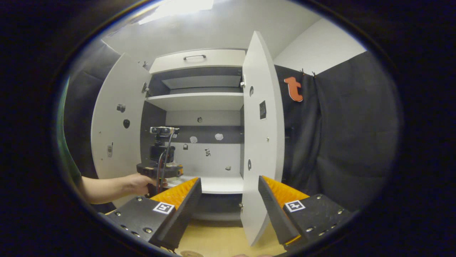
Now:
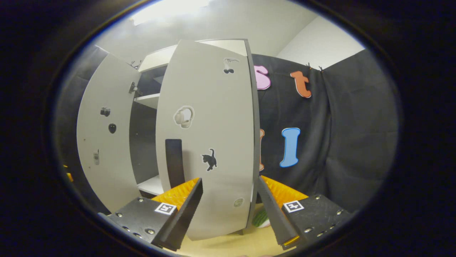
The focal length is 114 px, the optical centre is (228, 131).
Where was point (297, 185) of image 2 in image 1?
[290, 182]
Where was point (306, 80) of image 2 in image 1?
[299, 85]
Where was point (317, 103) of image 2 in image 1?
[308, 106]
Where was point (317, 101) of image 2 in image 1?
[308, 105]
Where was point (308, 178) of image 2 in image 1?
[300, 176]
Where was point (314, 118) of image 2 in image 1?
[305, 120]
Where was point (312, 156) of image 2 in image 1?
[304, 155]
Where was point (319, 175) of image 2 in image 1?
[310, 173]
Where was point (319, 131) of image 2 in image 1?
[309, 132]
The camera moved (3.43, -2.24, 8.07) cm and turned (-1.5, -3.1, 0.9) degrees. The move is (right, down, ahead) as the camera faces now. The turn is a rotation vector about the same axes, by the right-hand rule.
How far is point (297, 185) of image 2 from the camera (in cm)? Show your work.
Match in image 1: (290, 182)
Lens distortion: too large to triangulate
Depth ≈ 70.7 cm
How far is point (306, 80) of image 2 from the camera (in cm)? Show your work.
Match in image 1: (299, 85)
Lens distortion: too large to triangulate
Depth ≈ 73.3 cm
